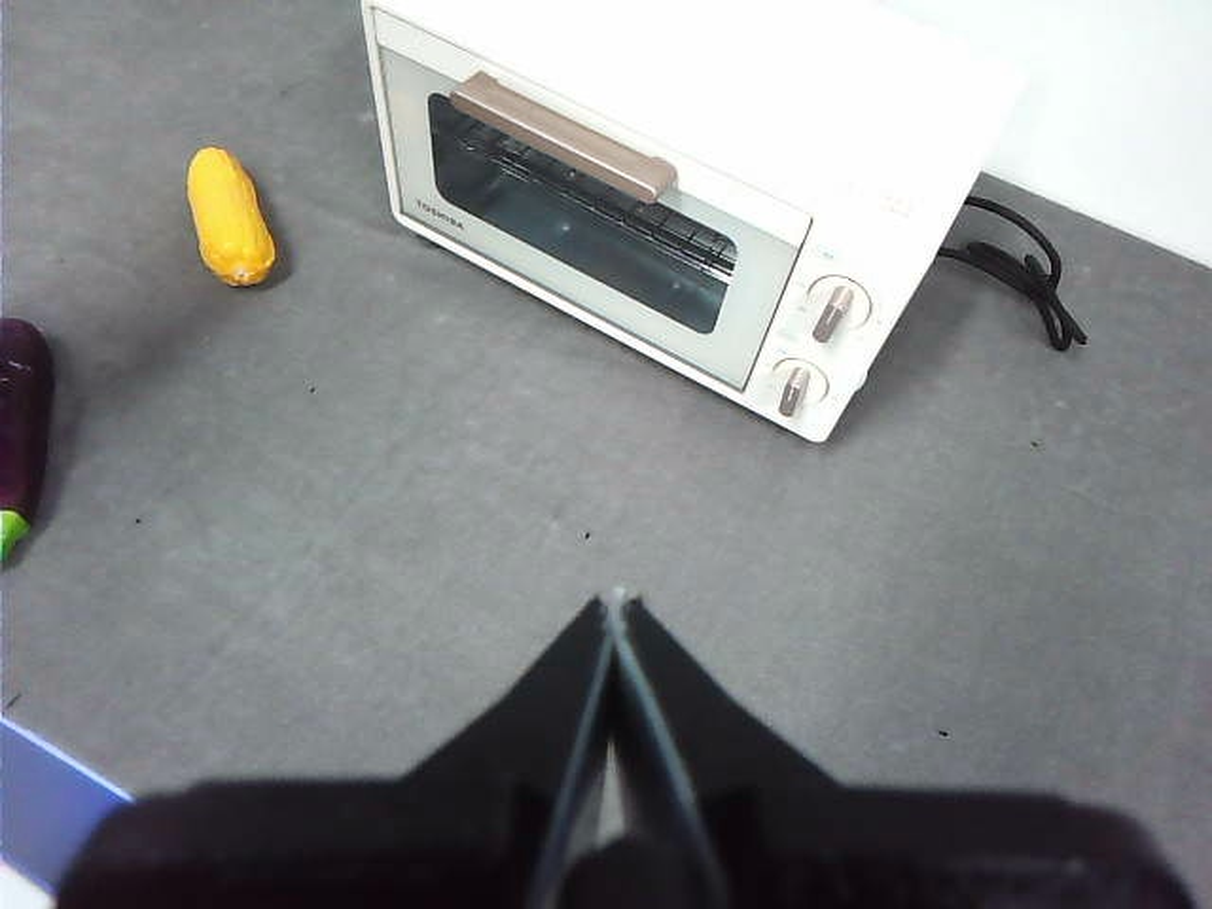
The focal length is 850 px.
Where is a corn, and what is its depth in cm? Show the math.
Location: (230, 214)
Opposite edges: (194, 229), (260, 206)
Size in the image = √((260 − 194)² + (229 − 206)²) = 70 px
True size ≈ 4.9 cm
Depth = focal length × true size / size in the image = 850 × 4.9 / 70 = 59.5 cm
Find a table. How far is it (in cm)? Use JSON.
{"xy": [417, 512], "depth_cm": 55.1}
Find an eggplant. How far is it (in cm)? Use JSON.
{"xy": [23, 427], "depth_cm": 51.7}
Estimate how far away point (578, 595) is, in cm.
53.5
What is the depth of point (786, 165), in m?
0.463
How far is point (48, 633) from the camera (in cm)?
48.1
